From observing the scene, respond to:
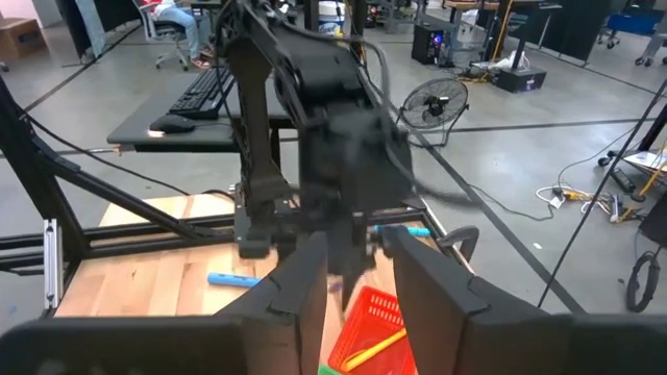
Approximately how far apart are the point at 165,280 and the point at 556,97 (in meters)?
4.789

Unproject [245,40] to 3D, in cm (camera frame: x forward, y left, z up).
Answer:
(46.1, 11.6, 20.5)

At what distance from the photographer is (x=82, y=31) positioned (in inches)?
181.83

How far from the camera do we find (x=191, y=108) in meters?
1.039

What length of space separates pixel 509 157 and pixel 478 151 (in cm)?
24.5

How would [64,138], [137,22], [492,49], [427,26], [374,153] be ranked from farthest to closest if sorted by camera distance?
[137,22] > [427,26] > [492,49] > [64,138] > [374,153]

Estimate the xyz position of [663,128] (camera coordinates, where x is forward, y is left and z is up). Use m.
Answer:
(2.616, -2.603, 0.477)

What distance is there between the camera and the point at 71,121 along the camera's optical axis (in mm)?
3056

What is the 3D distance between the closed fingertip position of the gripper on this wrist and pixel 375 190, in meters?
0.163

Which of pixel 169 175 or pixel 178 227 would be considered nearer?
pixel 178 227

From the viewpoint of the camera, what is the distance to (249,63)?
19.73 inches

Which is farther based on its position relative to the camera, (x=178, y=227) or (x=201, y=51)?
(x=201, y=51)

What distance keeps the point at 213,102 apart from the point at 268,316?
1.127 m

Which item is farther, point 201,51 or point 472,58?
point 472,58

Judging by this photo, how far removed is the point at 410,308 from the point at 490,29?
5175 millimetres

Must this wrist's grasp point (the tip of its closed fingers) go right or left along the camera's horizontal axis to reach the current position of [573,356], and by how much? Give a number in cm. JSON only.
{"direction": "right", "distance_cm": 1.7}

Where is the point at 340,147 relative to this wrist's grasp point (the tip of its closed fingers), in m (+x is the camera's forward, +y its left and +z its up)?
(0.162, 0.003, 0.052)

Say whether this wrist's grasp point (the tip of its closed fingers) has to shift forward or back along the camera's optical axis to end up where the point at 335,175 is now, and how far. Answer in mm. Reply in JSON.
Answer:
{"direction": "forward", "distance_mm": 174}

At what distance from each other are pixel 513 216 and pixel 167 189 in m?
2.309

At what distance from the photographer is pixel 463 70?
4823 mm

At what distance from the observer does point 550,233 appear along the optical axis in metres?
2.067

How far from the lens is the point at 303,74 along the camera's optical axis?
29.5cm

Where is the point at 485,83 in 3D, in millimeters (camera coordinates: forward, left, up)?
(4411, -2035, 1391)

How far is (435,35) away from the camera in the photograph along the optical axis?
16.077 ft

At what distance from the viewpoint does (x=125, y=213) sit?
769 millimetres

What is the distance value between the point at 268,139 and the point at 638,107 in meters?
4.989

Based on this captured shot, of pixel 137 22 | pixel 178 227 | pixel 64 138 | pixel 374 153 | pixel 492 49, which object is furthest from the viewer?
pixel 137 22
